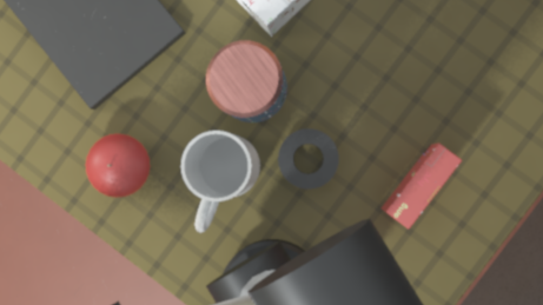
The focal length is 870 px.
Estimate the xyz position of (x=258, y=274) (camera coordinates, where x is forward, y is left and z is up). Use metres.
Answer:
(0.792, 0.012, -0.111)

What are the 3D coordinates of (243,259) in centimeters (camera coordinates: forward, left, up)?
(90.4, 2.9, -11.1)

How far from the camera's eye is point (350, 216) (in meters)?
0.93

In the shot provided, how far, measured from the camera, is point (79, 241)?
1770mm

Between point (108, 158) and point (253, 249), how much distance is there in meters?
0.18

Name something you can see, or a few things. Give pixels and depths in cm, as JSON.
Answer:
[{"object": "box", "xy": [90, 11], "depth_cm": 93.2}, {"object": "can", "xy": [246, 81], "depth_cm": 83.1}]

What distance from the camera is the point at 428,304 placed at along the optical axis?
3.040 feet

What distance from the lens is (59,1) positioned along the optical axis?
36.79 inches

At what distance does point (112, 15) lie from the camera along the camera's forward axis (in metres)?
0.93

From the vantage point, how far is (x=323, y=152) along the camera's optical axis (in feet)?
3.01

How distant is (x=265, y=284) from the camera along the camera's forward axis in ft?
1.62

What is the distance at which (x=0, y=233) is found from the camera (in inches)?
70.06
